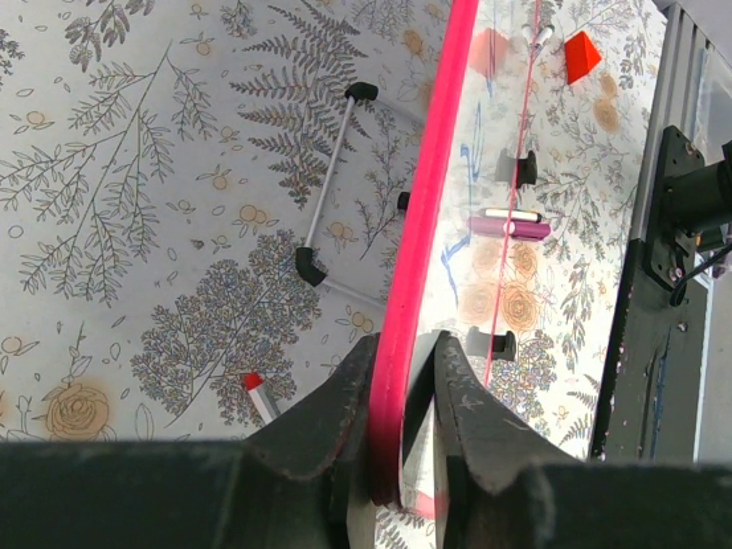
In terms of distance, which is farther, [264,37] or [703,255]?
[703,255]

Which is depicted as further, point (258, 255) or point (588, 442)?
point (588, 442)

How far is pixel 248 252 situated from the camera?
0.347m

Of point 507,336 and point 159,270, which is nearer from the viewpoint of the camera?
point 159,270

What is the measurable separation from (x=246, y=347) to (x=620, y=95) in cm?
49.1

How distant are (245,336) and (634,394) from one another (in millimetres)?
357

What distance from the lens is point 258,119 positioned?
0.371 m

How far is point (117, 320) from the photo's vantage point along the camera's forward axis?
11.95 inches

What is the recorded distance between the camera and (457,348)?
13.2 cm

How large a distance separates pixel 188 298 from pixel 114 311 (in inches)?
1.49

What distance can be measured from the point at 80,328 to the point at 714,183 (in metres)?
0.548

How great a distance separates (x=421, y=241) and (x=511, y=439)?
1.66 inches

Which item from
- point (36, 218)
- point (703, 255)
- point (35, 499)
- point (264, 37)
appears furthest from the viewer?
point (703, 255)

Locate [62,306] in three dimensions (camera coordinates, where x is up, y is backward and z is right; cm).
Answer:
(-1.6, -29.3, -14.9)

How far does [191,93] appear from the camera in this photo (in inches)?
13.87

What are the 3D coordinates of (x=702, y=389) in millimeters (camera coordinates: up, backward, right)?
(-116, -545, 340)

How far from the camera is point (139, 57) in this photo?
0.342 metres

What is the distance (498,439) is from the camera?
0.080m

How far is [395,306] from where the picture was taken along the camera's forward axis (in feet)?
0.339

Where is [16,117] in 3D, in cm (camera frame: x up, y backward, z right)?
(8.0, -30.3, -17.7)

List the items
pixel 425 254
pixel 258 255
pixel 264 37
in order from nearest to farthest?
pixel 425 254
pixel 258 255
pixel 264 37

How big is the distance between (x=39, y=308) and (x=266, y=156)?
0.155m

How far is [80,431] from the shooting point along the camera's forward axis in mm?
284
